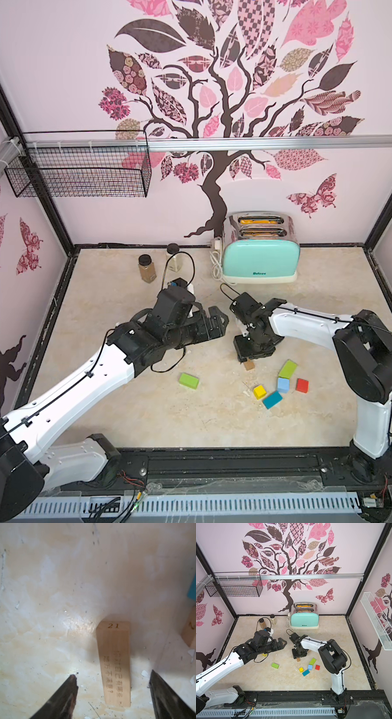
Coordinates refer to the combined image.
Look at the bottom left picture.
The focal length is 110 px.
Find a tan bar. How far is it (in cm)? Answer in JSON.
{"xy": [116, 664], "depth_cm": 8.9}
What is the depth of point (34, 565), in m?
0.09
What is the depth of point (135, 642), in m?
0.10
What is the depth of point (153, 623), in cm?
8.8
